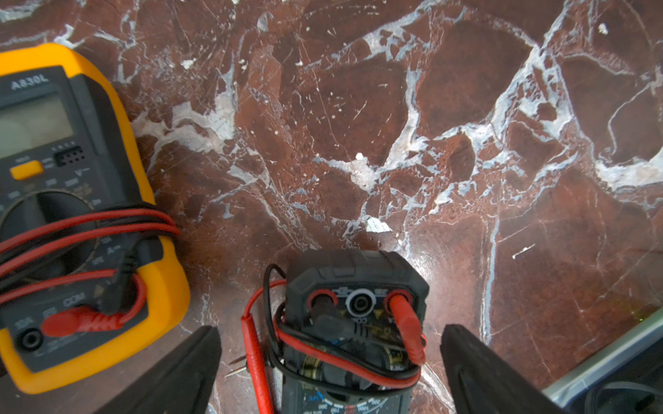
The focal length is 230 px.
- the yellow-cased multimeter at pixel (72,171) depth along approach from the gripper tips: 3.8 centimeters
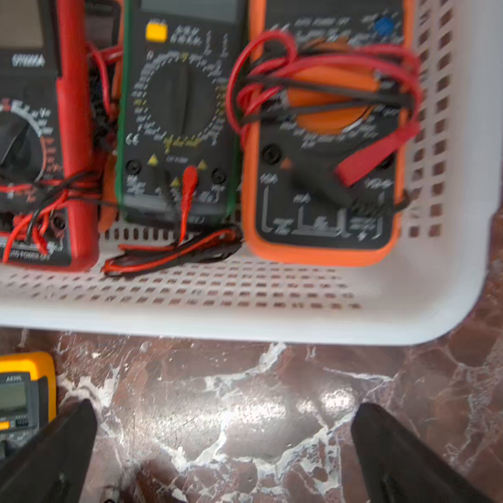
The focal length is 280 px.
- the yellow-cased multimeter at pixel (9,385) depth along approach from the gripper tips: 11.5 centimeters
